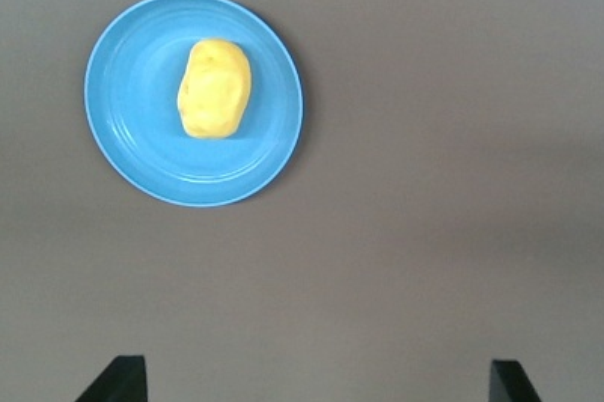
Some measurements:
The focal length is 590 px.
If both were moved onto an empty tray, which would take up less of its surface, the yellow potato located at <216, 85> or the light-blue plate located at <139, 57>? the yellow potato
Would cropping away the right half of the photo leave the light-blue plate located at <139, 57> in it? yes
